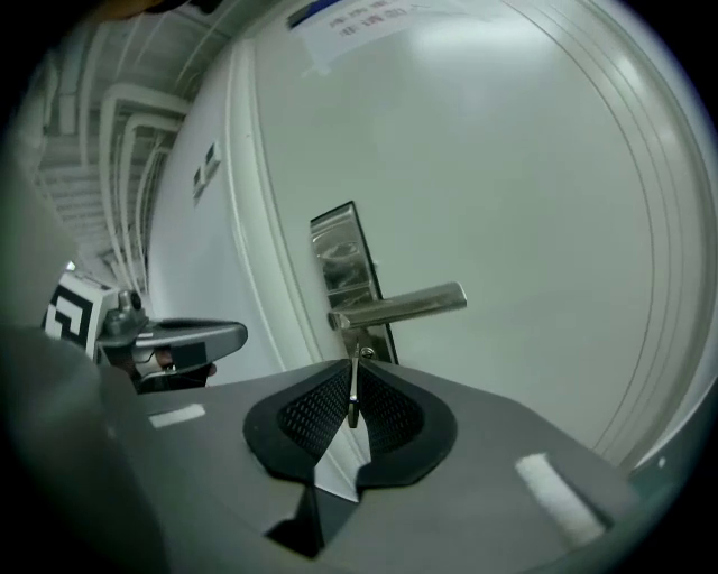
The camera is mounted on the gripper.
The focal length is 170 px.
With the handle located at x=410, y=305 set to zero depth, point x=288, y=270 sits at 12.6 centimeters.
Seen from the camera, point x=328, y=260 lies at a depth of 21.5 centimeters.
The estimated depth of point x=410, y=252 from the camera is 18.3 centimeters.
